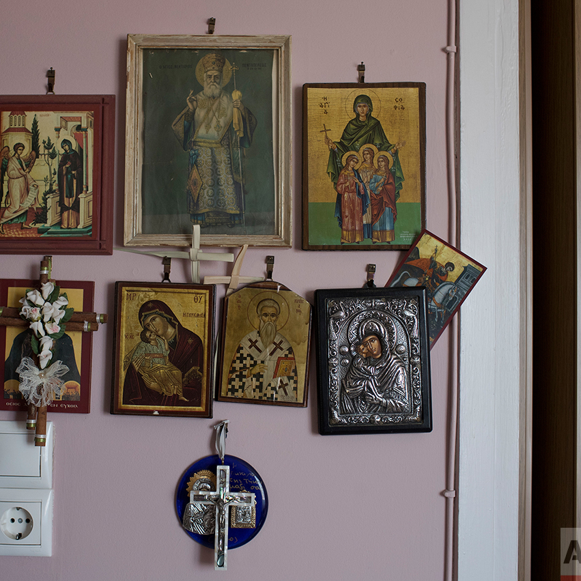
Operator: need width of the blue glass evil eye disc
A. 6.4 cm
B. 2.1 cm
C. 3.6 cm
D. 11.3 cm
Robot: D
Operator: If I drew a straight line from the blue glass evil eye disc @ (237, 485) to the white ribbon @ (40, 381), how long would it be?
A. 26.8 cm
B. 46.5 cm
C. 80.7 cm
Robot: A
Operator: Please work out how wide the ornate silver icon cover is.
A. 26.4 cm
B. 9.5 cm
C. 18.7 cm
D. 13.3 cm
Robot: D
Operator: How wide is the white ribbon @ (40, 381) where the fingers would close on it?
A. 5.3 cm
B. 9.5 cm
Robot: A
